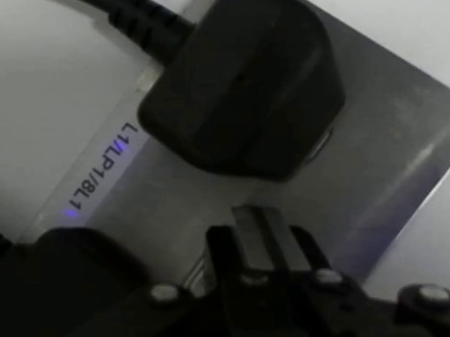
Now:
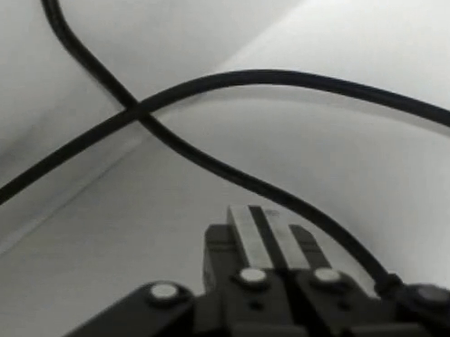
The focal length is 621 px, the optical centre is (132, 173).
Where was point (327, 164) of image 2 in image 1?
out of view
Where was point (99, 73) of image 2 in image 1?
out of view
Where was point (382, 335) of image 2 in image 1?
on the gripper
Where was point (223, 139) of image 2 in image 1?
out of view
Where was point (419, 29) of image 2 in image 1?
out of view
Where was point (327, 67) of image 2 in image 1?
out of view
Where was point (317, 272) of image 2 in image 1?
on the gripper
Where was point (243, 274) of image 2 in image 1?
on the gripper
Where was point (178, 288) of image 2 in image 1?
on the gripper
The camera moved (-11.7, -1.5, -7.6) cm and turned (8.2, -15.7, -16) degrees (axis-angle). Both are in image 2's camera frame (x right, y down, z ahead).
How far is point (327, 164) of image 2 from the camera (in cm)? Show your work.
In image 1: out of view, so can't triangulate
Depth ≈ 30.7 cm
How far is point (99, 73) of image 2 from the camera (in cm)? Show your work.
In image 1: out of view, so can't triangulate
Depth ≈ 29.8 cm
